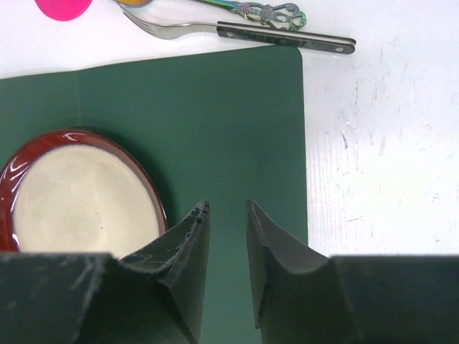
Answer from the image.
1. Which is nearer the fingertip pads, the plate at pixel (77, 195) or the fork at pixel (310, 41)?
fork
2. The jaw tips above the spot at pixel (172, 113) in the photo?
no
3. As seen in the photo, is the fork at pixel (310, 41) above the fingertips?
yes
